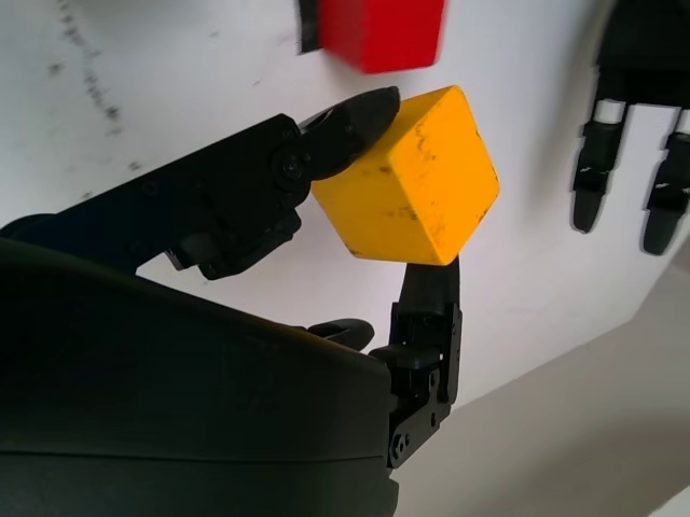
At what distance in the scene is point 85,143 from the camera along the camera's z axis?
8.34 inches

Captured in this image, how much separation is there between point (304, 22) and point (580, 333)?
72.7cm

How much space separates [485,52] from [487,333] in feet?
1.266

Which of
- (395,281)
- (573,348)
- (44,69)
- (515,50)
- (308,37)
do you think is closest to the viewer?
(44,69)

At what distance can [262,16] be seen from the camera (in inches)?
8.43

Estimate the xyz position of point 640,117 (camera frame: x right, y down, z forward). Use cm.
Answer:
(28.8, -14.2, 42.1)

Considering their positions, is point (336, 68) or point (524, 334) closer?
point (336, 68)

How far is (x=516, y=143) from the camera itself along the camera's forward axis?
36.3 cm

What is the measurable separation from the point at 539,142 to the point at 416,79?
0.517 feet

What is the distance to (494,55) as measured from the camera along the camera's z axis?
0.966 feet

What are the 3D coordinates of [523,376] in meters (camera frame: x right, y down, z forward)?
(0.298, 0.206, 0.743)

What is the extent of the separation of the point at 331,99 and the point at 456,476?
2.308 feet

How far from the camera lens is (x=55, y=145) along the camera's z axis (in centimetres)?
20.6

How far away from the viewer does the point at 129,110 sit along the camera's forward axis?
21.2cm

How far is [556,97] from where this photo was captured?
1.145 feet

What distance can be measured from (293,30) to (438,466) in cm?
69.9

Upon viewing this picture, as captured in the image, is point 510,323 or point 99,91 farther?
point 510,323

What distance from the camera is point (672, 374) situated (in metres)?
0.908

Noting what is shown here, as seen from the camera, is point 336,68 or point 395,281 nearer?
point 336,68

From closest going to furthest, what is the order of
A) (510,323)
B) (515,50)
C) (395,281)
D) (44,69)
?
1. (44,69)
2. (515,50)
3. (395,281)
4. (510,323)

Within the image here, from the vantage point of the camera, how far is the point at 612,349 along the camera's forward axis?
861 millimetres

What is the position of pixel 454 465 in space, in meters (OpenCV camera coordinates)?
(0.174, 0.359, 0.731)

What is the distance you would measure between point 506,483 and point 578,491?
127mm
